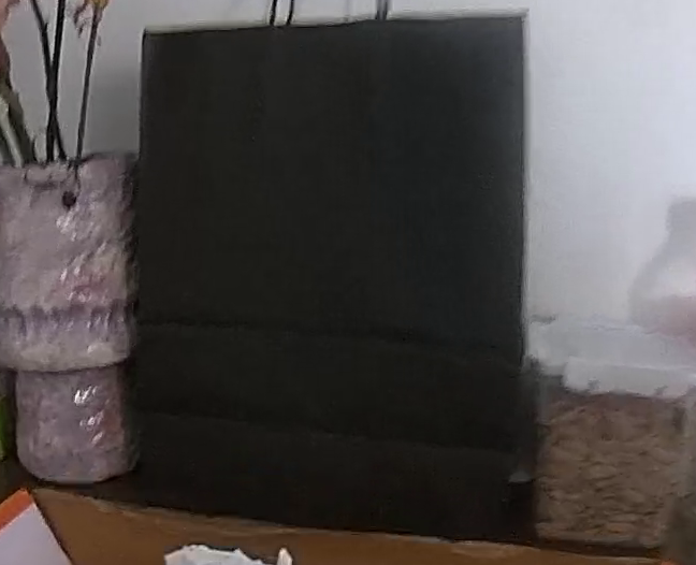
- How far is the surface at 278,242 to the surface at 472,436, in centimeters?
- 17.1 cm
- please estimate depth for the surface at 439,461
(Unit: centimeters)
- 49.5 cm
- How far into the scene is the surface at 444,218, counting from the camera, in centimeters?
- 47.2 cm
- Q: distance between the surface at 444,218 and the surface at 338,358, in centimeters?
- 11.2 cm
